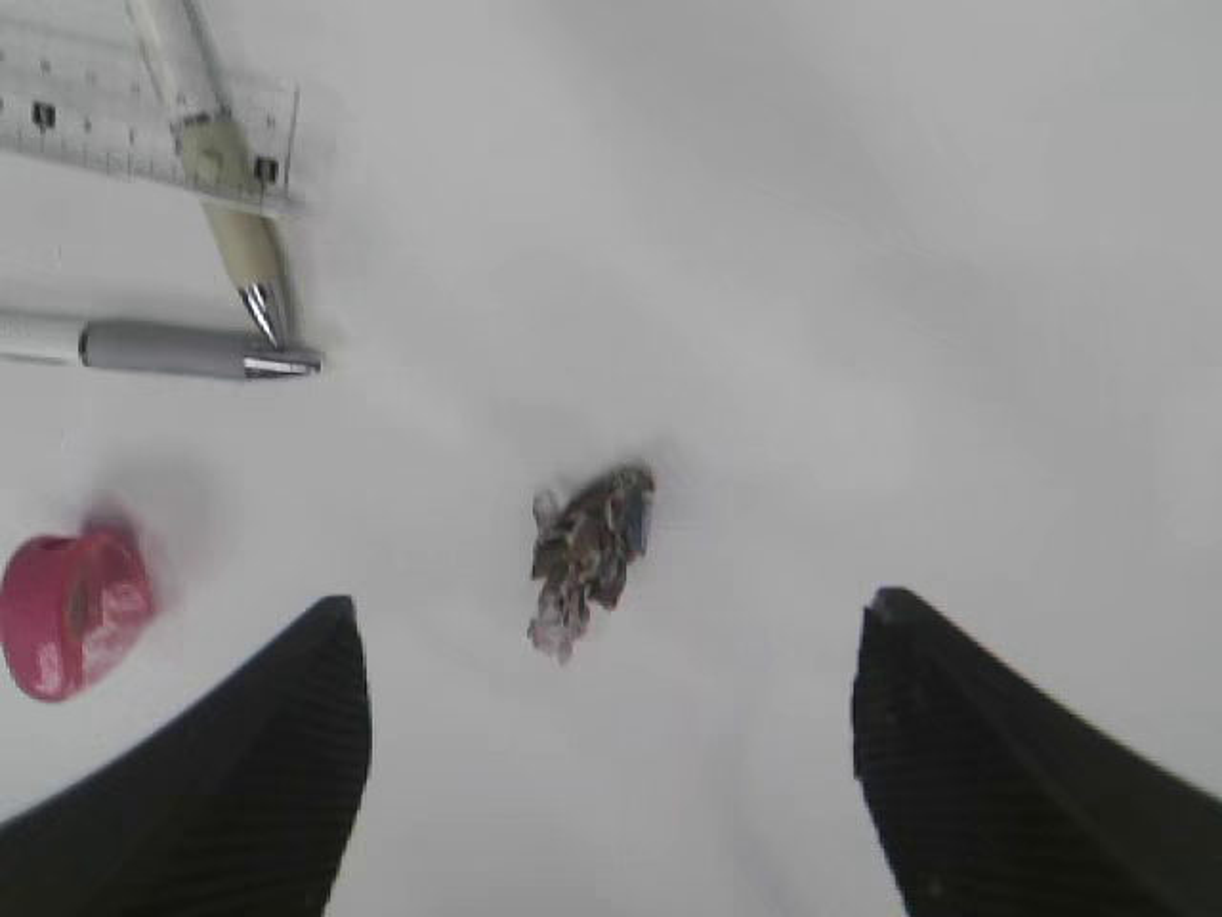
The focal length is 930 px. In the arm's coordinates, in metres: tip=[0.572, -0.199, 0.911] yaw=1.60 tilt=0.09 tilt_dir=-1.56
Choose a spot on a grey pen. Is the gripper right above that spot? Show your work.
Grey pen: at (41, 339)
Going straight down, the gripper lands at: (639, 323)
Offset right in the picture ≈ -0.147 m
Offset up in the picture ≈ -0.005 m
Picture right, in the arm's axes = (cos(yaw), sin(yaw)) = (cos(1.60), sin(1.60)) = (-0.029, 1.000)
Picture up, in the arm's axes = (-sin(yaw), cos(yaw)) = (-1.000, -0.029)
Move = offset right × picture right + offset up × picture up = -0.147 × (-0.029, 1.000) + (-0.005) × (-1.000, -0.029) = (0.009, -0.147) m
Target = tip + move = (0.572, -0.199) + (0.009, -0.147) = (0.581, -0.346) m
Length of the move = √(0.009² + (-0.147)²) = 0.147 m
Lined up (within 0.02 m)? 0.147 ≥ 0.02, so no
